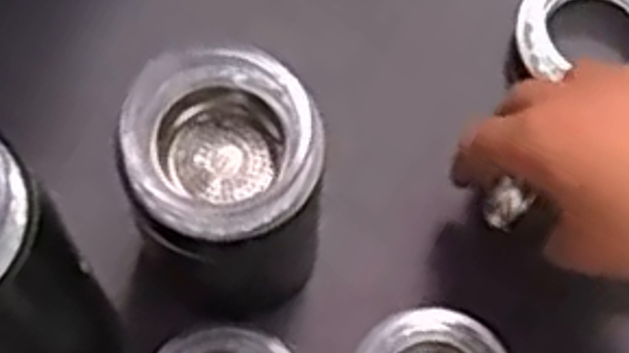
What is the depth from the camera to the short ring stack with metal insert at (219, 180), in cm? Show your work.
Opposite edges: (223, 45), (223, 310)
Real size across the line of sight ~ 9.7 cm
Size in pixels = 310 - 45 = 265 px
Focal length ~ 1240 px
Depth = focal length * real size / size in pixels = 1240 * 9.7 / 265 = 45.4 cm
